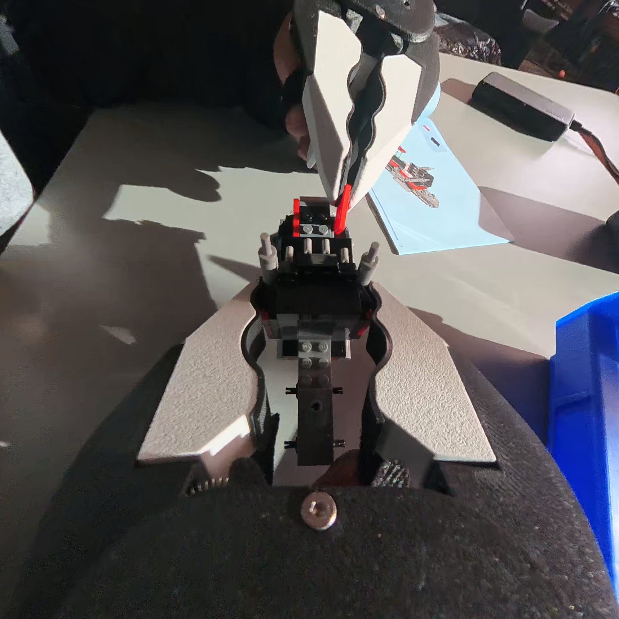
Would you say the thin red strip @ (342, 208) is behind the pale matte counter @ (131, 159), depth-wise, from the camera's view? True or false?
False
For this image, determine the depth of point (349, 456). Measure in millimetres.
155
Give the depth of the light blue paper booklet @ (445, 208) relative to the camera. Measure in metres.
0.271
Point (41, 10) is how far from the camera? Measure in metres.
0.224
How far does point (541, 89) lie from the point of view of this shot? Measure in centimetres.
45.5
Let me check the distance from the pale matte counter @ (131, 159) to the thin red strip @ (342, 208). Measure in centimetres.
19.8
